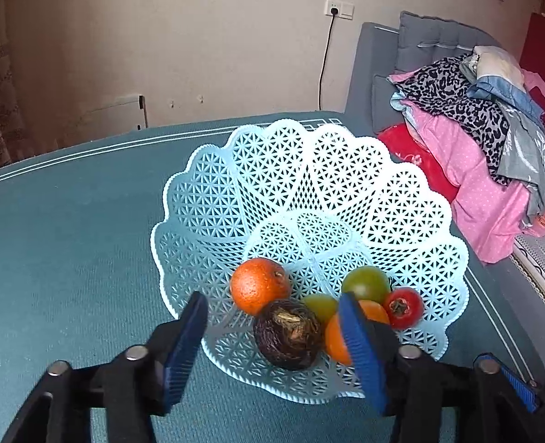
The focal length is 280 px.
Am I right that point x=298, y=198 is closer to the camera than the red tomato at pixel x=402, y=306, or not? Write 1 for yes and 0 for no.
0
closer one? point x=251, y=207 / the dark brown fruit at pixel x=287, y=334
The dark brown fruit at pixel x=287, y=334 is nearer.
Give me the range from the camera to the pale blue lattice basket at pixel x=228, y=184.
It's about 23.0 cm away.
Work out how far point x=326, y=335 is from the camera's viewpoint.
15.2 cm, roughly.
